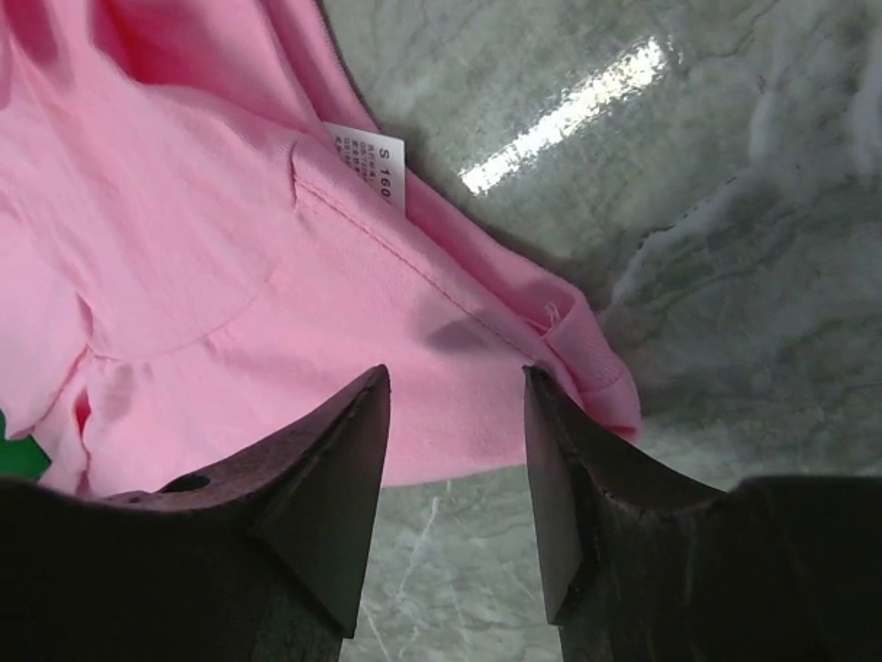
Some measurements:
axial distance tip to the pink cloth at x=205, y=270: 6.2 centimetres
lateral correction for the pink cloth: 9.4 centimetres to the left
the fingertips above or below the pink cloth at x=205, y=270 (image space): below
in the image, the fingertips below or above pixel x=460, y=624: above
